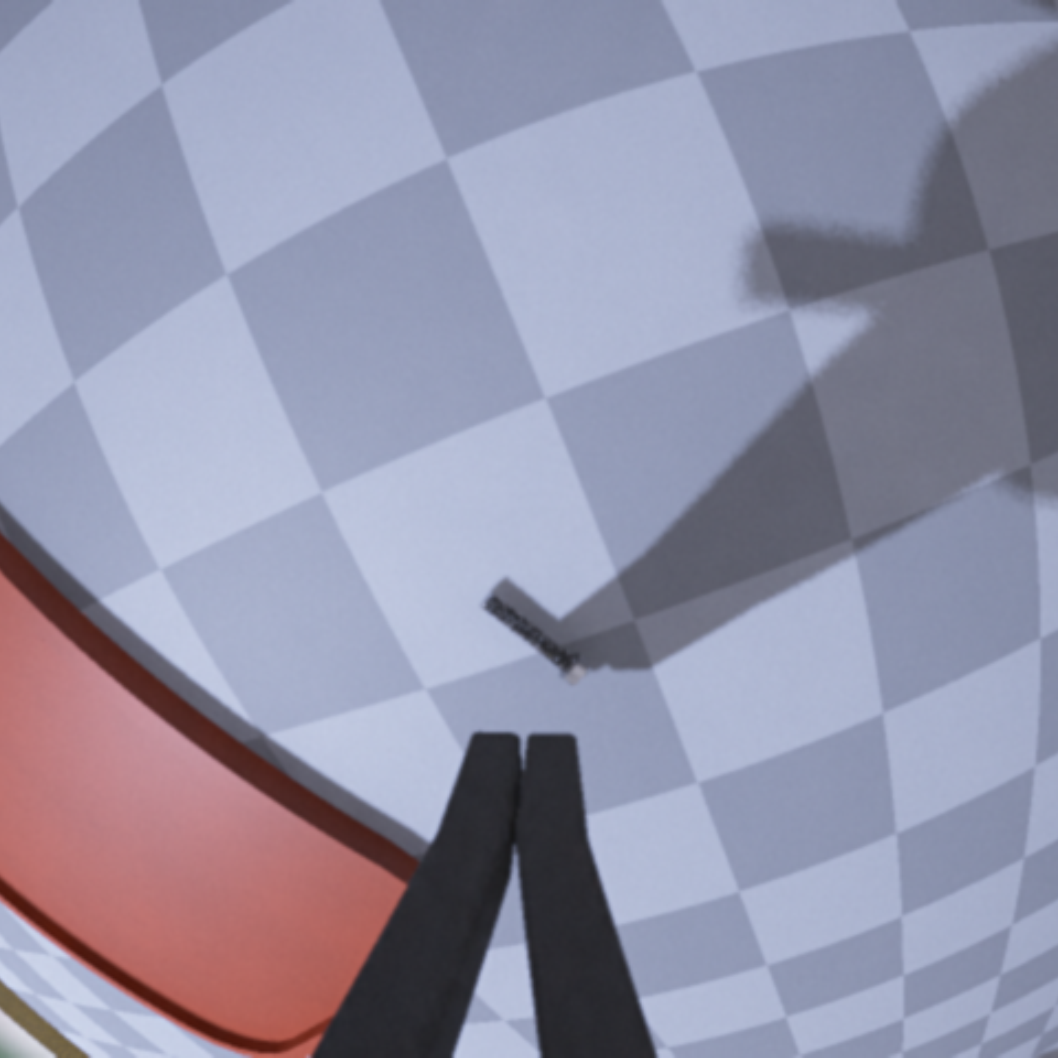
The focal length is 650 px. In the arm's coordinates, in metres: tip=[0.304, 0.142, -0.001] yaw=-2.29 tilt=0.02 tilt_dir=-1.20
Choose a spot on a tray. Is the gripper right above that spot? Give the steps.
Tray: pixel (58, 748)
Where the gripper would land: (531, 693)
Offset right in the image ≈ -0.144 m
Offset up in the image ≈ -0.031 m
Image right, in the arm's axes = (cos(yaw), sin(yaw)) = (cos(-2.29), sin(-2.29)) = (-0.659, -0.752)
Image up, in the arm's axes = (-sin(yaw), cos(yaw)) = (0.752, -0.659)
Move = offset right × image right + offset up × image up = -0.144 × (-0.659, -0.752) + (-0.031) × (0.752, -0.659) = (0.072, 0.129) m
Goal = tip + move = (0.304, 0.142) + (0.072, 0.129) = (0.376, 0.271) m
Distance to move = √(0.072² + 0.129²) = 0.148 m
Lined up (within 0.02 m)? 0.148 ≥ 0.02, so no
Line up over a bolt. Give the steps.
Bolt: pixel (538, 640)
Where the gripper would land: (531, 693)
Offset right in the image ≈ 0.002 m
Offset up in the image ≈ 0.015 m
Image right, in the arm's axes = (cos(yaw), sin(yaw)) = (cos(-2.29), sin(-2.29)) = (-0.659, -0.752)
Image up, in the arm's axes = (-sin(yaw), cos(yaw)) = (0.752, -0.659)
Move = offset right × image right + offset up × image up = 0.002 × (-0.659, -0.752) + 0.015 × (0.752, -0.659) = (0.010, -0.011) m
Goal = tip + move = (0.304, 0.142) + (0.010, -0.011) = (0.314, 0.131) m
Distance to move = √(0.010² + (-0.011)²) = 0.015 m
Lined up before the move (within 0.02 m)? 0.015 < 0.02, so yes
